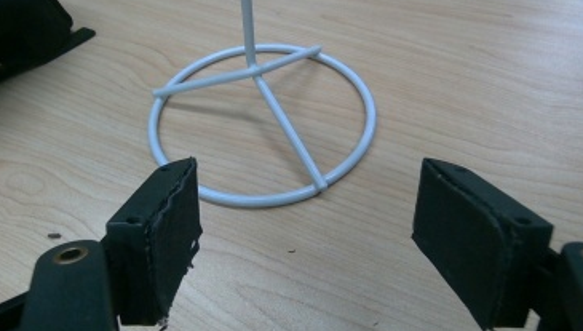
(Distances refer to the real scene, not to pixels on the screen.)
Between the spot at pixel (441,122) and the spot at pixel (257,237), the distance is 0.13 meters.
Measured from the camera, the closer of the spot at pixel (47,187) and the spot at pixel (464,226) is the spot at pixel (464,226).
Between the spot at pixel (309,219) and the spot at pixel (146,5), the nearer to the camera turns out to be the spot at pixel (309,219).
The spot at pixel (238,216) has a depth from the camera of 0.17 meters.
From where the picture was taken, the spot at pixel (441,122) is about 0.21 meters away.
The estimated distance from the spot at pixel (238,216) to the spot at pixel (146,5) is 0.24 meters.
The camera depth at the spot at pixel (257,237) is 0.16 meters.
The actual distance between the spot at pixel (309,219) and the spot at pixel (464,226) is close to 0.09 meters.
